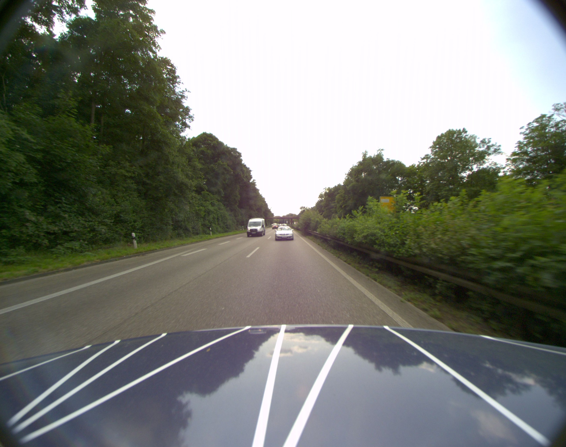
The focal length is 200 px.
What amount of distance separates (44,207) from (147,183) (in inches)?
292

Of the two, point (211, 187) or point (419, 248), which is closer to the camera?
point (419, 248)

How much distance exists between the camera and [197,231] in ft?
80.5

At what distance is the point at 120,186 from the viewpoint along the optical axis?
14.8m

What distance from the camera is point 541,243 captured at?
2425 millimetres

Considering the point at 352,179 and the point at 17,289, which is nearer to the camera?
the point at 17,289

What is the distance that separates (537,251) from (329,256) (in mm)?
7698

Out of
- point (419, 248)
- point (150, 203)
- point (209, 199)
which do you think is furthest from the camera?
point (209, 199)

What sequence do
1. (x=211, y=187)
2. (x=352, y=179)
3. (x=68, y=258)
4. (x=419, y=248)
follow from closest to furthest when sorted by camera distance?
(x=419, y=248) < (x=68, y=258) < (x=211, y=187) < (x=352, y=179)

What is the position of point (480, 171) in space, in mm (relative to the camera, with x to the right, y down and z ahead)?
(26646, -7340, 26926)

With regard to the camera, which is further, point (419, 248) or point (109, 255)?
point (109, 255)

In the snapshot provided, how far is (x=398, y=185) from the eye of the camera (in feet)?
157

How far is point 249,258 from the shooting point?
9984mm

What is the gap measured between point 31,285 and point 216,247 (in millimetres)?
9667

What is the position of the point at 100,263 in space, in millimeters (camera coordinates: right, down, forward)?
(-8463, 1738, 9168)

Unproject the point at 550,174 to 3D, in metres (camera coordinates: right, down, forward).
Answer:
(40.40, -7.67, 30.13)

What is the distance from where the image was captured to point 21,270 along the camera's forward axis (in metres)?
7.32

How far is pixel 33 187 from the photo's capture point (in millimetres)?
9209

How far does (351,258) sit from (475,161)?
32.0 m

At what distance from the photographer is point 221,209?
3594 cm

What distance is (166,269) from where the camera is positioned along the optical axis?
7990 millimetres

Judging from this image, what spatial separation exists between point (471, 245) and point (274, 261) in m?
6.84

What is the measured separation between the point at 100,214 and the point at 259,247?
34.5 feet
